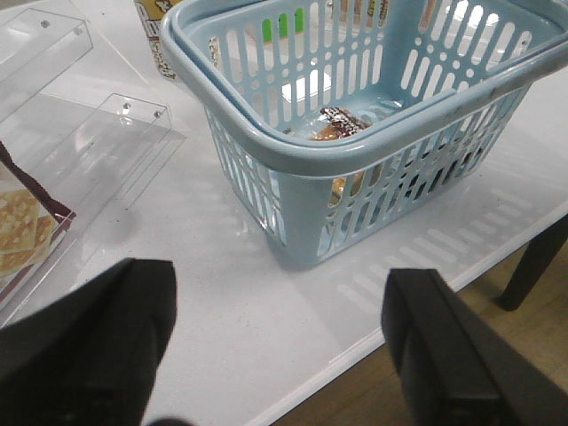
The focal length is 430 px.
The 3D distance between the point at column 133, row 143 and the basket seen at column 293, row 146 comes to 333 millimetres.
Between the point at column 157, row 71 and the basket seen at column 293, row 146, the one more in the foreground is the basket seen at column 293, row 146.
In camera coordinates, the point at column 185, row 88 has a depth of 601 millimetres.
